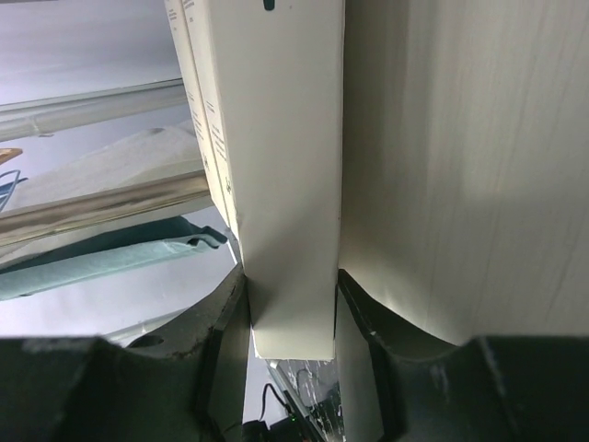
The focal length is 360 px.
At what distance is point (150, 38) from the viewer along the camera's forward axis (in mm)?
556

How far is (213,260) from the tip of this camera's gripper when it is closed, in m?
0.83

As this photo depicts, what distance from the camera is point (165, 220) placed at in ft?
1.38

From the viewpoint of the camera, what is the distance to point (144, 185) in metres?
0.31

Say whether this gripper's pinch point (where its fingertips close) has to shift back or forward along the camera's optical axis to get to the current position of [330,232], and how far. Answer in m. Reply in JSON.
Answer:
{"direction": "back", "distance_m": 0.037}

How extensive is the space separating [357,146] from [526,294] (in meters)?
0.08

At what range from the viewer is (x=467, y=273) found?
0.10 m

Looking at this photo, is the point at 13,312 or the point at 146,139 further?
the point at 13,312

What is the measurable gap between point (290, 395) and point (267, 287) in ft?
2.51

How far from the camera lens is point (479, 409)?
36mm

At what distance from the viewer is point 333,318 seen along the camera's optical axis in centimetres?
13.0

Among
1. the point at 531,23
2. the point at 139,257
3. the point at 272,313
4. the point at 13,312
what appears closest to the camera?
the point at 531,23

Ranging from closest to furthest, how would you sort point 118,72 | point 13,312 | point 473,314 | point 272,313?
point 473,314 < point 272,313 < point 118,72 < point 13,312

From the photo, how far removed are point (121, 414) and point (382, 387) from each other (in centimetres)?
4.0

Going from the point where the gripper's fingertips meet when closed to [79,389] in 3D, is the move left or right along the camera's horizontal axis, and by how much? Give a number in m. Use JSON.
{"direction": "left", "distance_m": 0.018}

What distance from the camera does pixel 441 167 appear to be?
0.10m

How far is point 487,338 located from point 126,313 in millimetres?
994

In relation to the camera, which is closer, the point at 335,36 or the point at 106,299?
the point at 335,36

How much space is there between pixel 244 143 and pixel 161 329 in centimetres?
5.2

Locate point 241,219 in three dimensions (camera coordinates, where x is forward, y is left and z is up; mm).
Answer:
(112, 18, 2)

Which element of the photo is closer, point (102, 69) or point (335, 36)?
point (335, 36)

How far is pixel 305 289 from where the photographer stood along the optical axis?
12.4 cm

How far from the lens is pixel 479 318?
10.0cm

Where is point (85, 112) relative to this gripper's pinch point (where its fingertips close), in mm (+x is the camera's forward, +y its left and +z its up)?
(294, 263, 159)

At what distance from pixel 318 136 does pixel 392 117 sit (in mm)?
32

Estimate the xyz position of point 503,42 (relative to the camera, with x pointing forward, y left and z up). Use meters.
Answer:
(0.074, -0.043, 0.038)

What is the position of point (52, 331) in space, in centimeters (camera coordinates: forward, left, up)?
(84.7, 58.3, -25.4)
